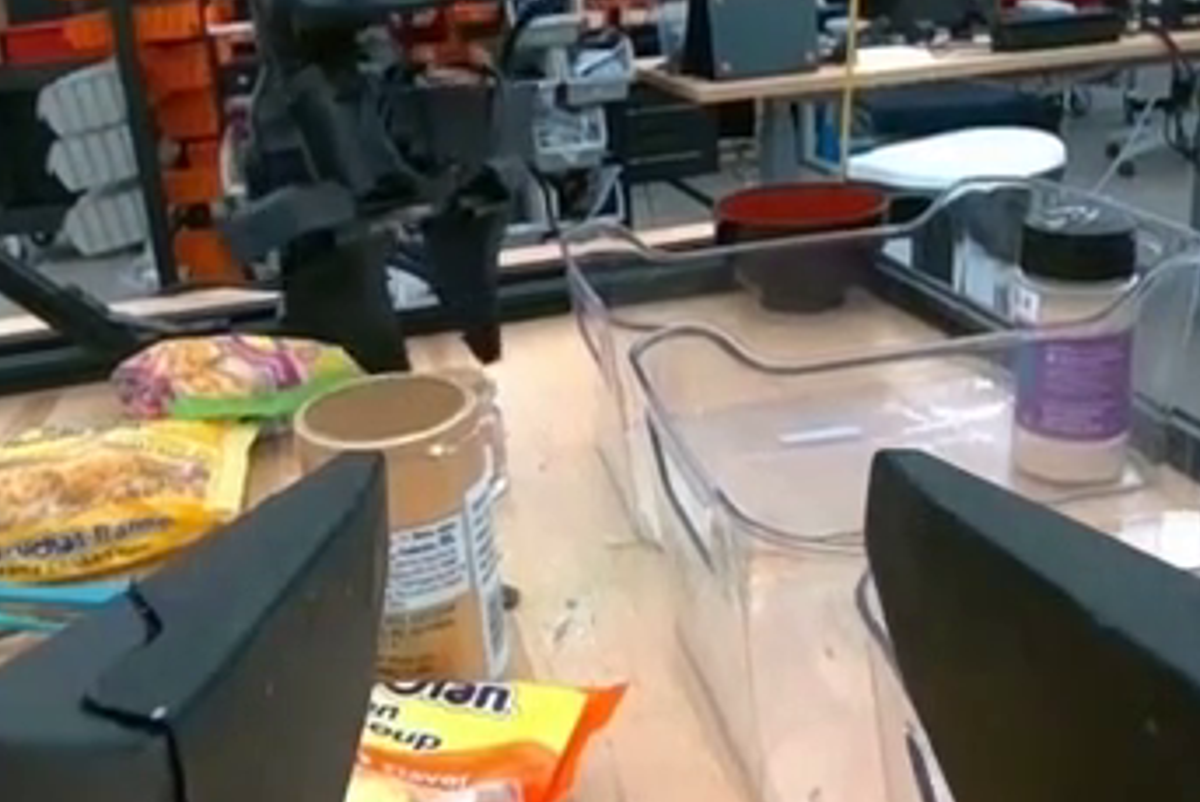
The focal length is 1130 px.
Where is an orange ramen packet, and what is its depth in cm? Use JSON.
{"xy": [467, 754], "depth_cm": 30.4}
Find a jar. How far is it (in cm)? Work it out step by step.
Pixel: (1082, 246)
Endpoints: (1068, 485), (1076, 204)
Size in the image = √((1076 - 1068)² + (485 - 204)²) = 281 px
True size ≈ 11.8 cm
Depth = focal length × true size / size in the image = 1130 × 11.8 / 281 = 47.5 cm
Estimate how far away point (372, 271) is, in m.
0.480
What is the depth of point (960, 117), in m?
2.859
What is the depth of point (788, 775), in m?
0.311
